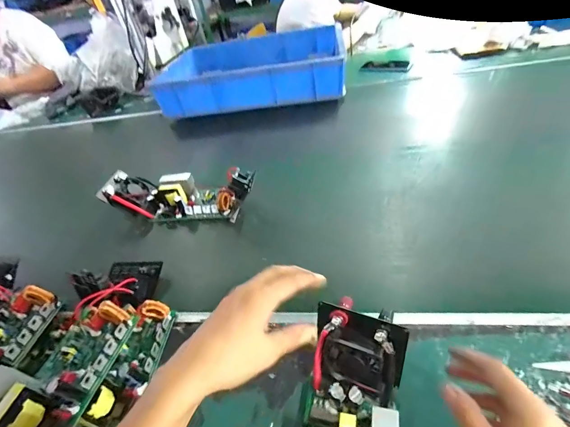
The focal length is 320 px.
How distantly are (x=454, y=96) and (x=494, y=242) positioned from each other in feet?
2.625

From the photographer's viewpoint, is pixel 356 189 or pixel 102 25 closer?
pixel 102 25

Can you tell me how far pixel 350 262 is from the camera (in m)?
1.814

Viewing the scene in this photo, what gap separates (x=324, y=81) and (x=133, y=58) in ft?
2.831

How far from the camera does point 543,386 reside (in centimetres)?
33.7

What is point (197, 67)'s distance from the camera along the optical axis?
3.642 ft

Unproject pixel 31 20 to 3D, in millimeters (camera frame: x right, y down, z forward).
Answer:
(-1074, -818, 1361)

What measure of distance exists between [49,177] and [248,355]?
1.467 m

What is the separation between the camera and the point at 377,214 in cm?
177.9

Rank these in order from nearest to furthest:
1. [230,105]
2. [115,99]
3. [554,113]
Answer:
[230,105] < [115,99] < [554,113]

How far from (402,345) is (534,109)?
65.79 inches

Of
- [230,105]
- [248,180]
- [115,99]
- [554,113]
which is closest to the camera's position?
[248,180]

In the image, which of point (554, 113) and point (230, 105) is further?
point (554, 113)

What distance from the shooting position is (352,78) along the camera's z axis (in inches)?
49.06

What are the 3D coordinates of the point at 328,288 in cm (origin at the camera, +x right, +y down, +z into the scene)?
(24.8, 42.2, 181.0)

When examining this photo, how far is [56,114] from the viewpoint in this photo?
1240mm

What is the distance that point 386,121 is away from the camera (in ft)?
5.152

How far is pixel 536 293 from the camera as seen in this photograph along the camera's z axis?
146.9 cm

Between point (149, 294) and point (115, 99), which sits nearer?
point (149, 294)

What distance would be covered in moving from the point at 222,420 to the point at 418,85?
1794mm

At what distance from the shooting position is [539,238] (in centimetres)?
152.0

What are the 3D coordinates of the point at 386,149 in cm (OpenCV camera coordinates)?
(52.4, -32.9, 165.1)

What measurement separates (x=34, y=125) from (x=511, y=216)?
2.212 m
